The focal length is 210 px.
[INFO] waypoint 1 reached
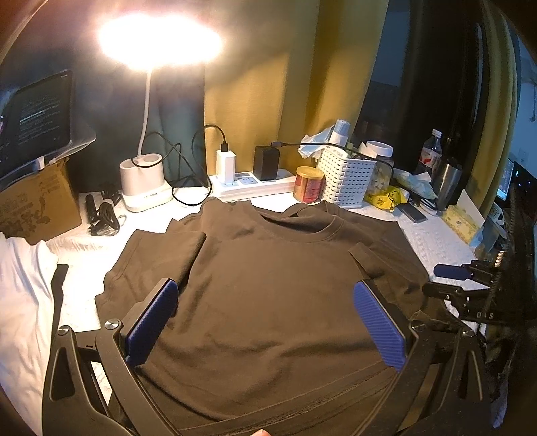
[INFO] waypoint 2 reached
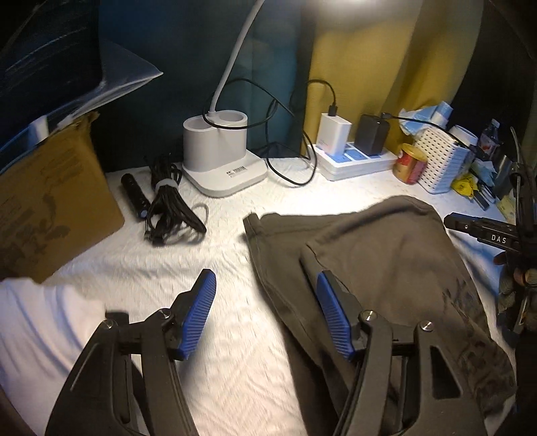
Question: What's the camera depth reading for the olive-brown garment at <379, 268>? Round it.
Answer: 17 centimetres

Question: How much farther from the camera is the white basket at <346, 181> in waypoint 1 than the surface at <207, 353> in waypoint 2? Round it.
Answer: 25 centimetres

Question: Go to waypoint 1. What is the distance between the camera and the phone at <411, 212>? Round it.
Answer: 43 centimetres

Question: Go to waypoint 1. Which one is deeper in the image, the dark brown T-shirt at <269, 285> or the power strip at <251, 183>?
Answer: The power strip

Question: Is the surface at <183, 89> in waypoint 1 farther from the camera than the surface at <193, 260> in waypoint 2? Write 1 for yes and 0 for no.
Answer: 1

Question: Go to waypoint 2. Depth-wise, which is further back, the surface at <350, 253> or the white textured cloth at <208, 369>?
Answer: The surface at <350, 253>

